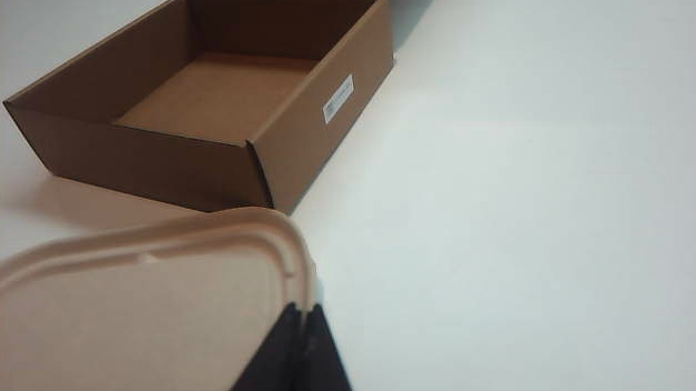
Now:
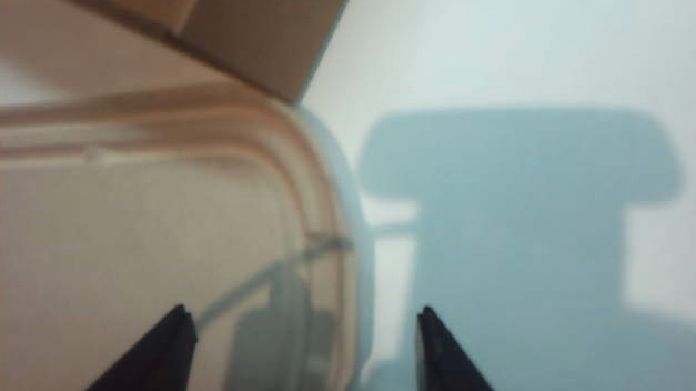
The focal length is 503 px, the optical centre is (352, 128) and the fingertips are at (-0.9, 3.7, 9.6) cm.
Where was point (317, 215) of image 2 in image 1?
[292, 265]
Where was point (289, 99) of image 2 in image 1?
[283, 211]
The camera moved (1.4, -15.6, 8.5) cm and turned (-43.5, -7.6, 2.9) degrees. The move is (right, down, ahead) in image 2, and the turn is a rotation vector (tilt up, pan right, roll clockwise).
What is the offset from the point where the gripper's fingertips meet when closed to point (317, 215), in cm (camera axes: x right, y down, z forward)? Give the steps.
Same point in image 1: (292, 265)
Lens distortion: small
Corrected for the turn = (292, 265) rotated by (43.5, 7.6, -2.9) degrees = (357, -141)
Parallax in y = -141 - 215 = -356 px
Pixels from centre = -141 - 128 = -269 px
Depth = (focal length × move down - pixels from centre × move ahead) / parallax = (503 × (-15.6) - (-269) × 8.5) / (-356) = (-7846.8 - (-2286.5)) / (-356) = -5560.3 / (-356) = 15.6 cm
Right of the camera = (x - centre x) × depth / focal length = (317 - 352) × 15.6 / 503 = -1.1 cm
Down from the camera = (y - centre y) × depth / focal length = (215 - 128) × 15.6 / 503 = 2.7 cm
From the fingertips = (right, down, depth) - fingertips = (-1.1, 2.7, 15.6) - (-0.9, 3.7, 9.6) = (-0.2, -1.0, 6.0) cm
Between the fingers? no
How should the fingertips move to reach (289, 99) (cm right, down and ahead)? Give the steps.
Same point in image 1: (283, 211)
Lens distortion: small
Corrected for the turn = (283, 211) rotated by (43.5, 7.6, -2.9) degrees = (341, -210)
Parallax in y = -210 - 99 = -309 px
Pixels from centre = -210 - 128 = -338 px
Depth = (focal length × move down - pixels from centre × move ahead) / parallax = (503 × (-15.6) - (-338) × 8.5) / (-309) = (-7846.8 - (-2873)) / (-309) = -4973.8 / (-309) = 16.1 cm
Right of the camera = (x - centre x) × depth / focal length = (289 - 352) × 16.1 / 503 = -2.0 cm
Down from the camera = (y - centre y) × depth / focal length = (99 - 128) × 16.1 / 503 = -0.9 cm
From the fingertips = (right, down, depth) - fingertips = (-2.0, -0.9, 16.1) - (-0.9, 3.7, 9.6) = (-1.1, -4.6, 6.5) cm
Between the fingers? no
